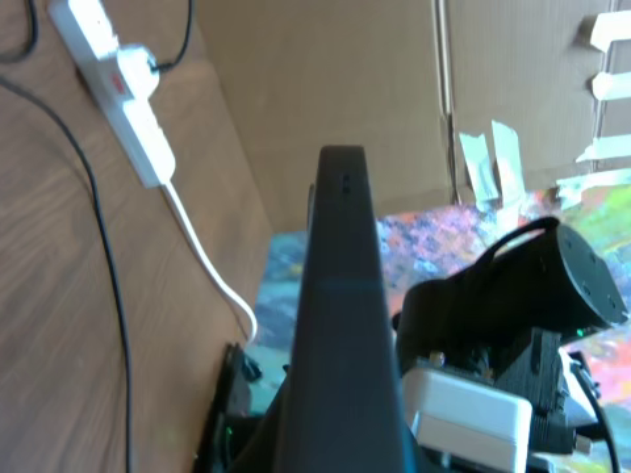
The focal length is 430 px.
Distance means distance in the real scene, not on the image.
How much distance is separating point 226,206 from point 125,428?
1.394 ft

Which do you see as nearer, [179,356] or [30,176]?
[30,176]

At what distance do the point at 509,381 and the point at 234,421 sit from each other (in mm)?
515

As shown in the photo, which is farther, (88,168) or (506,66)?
(506,66)

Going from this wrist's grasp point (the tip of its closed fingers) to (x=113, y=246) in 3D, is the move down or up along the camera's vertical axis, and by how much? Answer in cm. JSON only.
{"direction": "up", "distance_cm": 2.4}

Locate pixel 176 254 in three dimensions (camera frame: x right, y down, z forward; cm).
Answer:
(-18.0, 2.3, 56.7)

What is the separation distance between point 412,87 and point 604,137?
1.436 ft

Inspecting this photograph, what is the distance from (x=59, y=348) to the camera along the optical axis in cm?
35.7

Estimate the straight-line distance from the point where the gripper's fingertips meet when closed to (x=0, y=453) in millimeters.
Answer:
312

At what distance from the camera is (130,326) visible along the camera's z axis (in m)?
0.449

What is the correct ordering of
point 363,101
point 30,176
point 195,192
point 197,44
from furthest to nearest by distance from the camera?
point 363,101 → point 197,44 → point 195,192 → point 30,176

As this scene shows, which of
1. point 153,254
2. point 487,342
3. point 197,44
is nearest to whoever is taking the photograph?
point 487,342

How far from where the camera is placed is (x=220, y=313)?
665 mm

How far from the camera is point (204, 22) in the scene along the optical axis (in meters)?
0.785

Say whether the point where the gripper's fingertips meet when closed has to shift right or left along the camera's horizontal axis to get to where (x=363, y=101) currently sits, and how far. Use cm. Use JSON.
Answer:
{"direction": "right", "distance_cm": 9.1}

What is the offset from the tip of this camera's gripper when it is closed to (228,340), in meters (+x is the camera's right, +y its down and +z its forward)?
(-0.140, 0.129, 0.580)

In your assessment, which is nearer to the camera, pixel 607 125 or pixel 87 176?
pixel 87 176

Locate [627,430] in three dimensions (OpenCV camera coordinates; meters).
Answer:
(1.145, 0.711, 1.483)

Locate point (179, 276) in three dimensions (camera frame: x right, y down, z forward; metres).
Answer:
(-0.175, 0.052, 0.564)

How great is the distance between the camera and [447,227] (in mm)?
1013

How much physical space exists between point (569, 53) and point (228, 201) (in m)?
0.700

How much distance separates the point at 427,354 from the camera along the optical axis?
241 millimetres

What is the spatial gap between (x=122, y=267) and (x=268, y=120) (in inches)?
20.16

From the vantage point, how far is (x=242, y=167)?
886 mm

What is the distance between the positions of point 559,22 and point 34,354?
915 mm

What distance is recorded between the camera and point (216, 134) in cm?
77.8

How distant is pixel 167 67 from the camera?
1.642 ft
